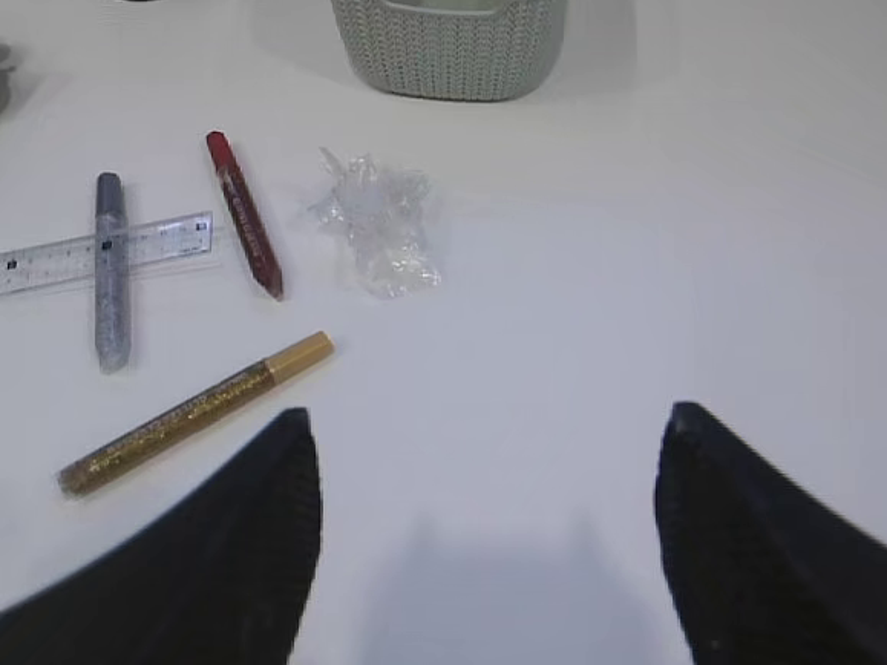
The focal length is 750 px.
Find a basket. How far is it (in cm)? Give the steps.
Location: (449, 13)
Opposite edges: (334, 16), (566, 16)
Apparent size = 566 − 334 = 232 px
Actual size ≈ 14.4 cm
Distance = focal length × actual size ÷ apparent size = 750 × 14.4 ÷ 232 = 46.6 cm
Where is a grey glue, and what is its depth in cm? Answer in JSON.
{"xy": [108, 268], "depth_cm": 39.2}
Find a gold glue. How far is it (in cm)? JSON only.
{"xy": [190, 414], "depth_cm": 34.8}
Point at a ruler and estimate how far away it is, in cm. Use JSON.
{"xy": [169, 242], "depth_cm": 39.8}
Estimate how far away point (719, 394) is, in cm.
38.2
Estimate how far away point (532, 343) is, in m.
0.39
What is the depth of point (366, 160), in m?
0.47
